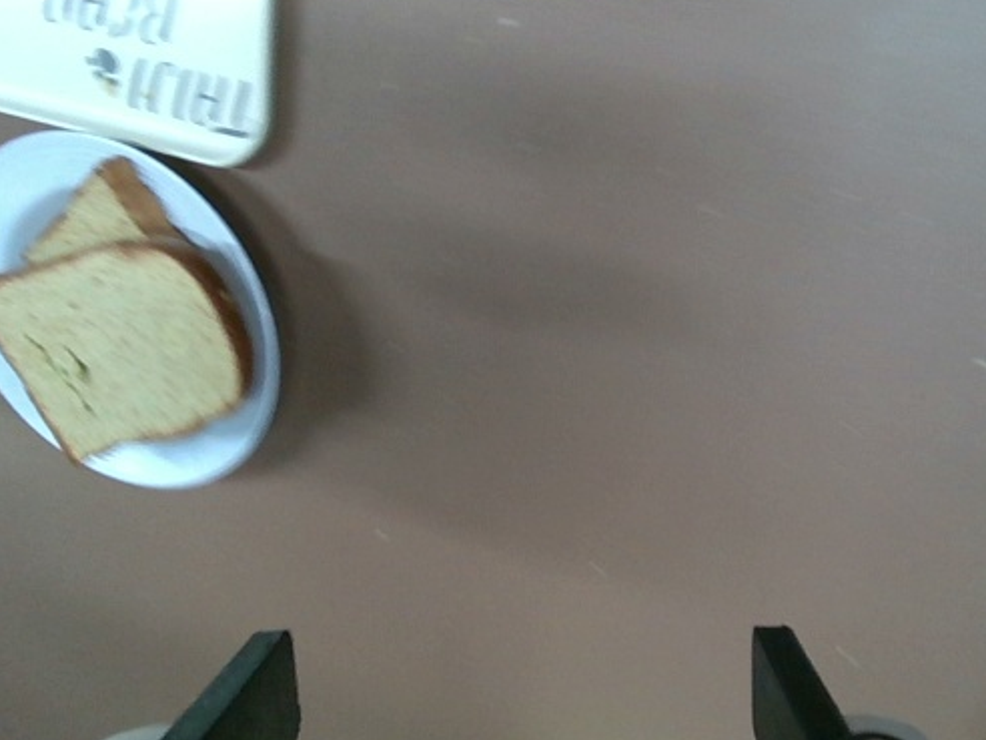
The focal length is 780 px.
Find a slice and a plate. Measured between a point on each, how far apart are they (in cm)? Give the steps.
Slice: at (125, 343), depth ~ 40.8 cm
Plate: at (23, 183), depth ~ 44.1 cm
Difference across the image ~ 12.1 cm
Depth difference = 44.1 - 40.8 = 3.3 cm
Straight-line distance = sqrt(difference across the image**2 + depth difference**2) = sqrt(12.1**2 + 3.3**2) = 12.5 cm
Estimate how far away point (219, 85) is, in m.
0.418
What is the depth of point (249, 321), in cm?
43.4
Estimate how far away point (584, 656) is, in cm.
50.3
